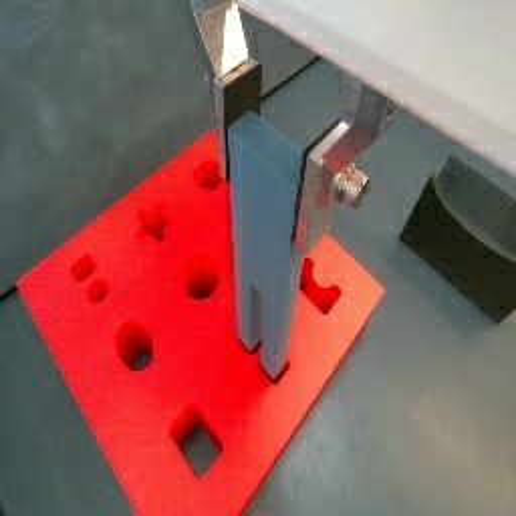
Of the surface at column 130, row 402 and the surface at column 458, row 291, the surface at column 458, row 291 is lower.
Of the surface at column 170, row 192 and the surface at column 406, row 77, the surface at column 406, row 77 is higher.
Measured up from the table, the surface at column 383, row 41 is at 25cm.
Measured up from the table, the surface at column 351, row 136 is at 22cm.
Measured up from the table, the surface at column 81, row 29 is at 11cm.
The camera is 29cm above the table.
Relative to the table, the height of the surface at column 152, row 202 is 5cm.
